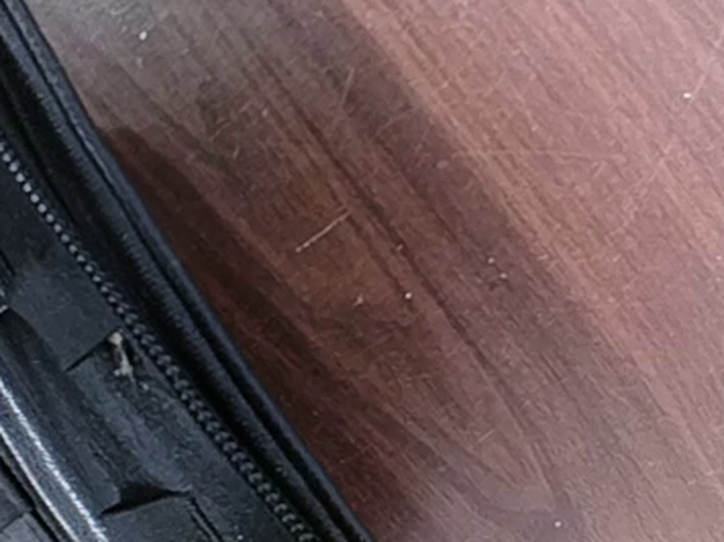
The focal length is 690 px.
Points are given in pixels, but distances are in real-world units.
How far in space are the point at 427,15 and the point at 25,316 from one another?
0.129 m

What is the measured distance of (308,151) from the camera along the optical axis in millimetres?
175

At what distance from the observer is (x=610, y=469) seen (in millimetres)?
187

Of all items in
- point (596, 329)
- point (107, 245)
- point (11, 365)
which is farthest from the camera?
point (596, 329)

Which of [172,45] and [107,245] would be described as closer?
[107,245]

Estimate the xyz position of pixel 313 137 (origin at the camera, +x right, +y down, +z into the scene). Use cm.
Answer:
(-1.3, -3.4, 17.5)

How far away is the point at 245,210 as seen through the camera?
0.575ft

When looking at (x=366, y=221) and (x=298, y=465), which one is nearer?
(x=298, y=465)

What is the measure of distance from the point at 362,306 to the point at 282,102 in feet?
0.185

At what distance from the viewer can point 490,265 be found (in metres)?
0.181

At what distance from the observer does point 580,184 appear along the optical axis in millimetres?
181

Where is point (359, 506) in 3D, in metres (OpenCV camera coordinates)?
(0.000, 0.064, 0.182)

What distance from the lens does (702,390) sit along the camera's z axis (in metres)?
0.188

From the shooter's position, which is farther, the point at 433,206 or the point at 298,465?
the point at 433,206

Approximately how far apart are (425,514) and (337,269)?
0.237 ft

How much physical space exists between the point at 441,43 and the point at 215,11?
6.1 cm

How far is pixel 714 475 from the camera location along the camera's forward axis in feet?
0.624

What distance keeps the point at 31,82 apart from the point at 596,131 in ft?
0.487

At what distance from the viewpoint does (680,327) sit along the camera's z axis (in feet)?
0.610

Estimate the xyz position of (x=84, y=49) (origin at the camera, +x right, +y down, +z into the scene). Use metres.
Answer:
(-0.074, -0.059, 0.169)

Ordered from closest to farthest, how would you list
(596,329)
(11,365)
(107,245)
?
(107,245) < (11,365) < (596,329)

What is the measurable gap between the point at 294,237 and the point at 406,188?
0.031 meters

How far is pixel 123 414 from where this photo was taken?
156 mm
